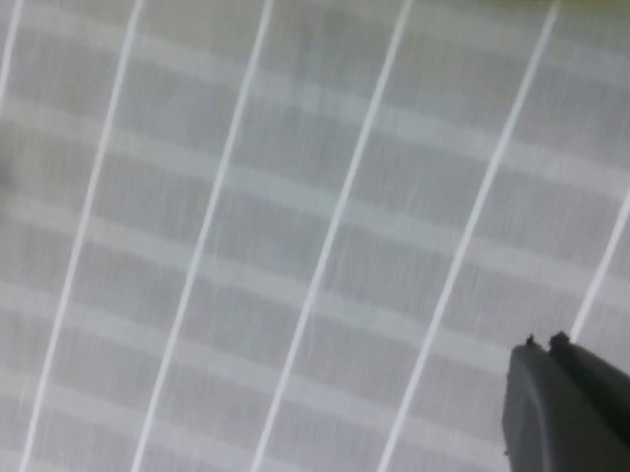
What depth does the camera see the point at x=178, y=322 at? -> About 24.9 cm
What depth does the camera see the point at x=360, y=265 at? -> About 24.3 cm
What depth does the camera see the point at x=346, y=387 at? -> About 24.4 cm
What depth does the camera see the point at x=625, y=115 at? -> About 21.9 cm
